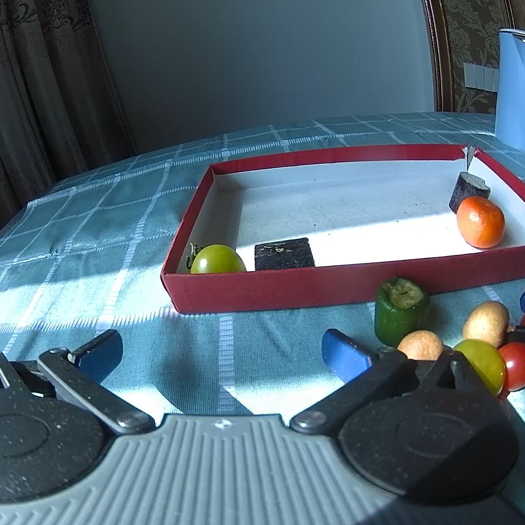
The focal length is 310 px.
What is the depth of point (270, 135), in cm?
50.8
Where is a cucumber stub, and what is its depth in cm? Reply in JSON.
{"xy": [401, 302], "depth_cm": 13.2}
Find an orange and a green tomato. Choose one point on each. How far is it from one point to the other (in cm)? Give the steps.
Orange: at (480, 219), depth ≈ 16.1 cm
Green tomato: at (216, 258), depth ≈ 18.0 cm
Gap across the image ≈ 19.5 cm
Depth gap = 18.0 - 16.1 = 1.9 cm
Distance = sqrt(gap across the image^2 + depth gap^2) = sqrt(19.5^2 + 1.9^2) = 19.6 cm
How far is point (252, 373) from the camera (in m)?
0.15
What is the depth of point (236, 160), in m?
0.32
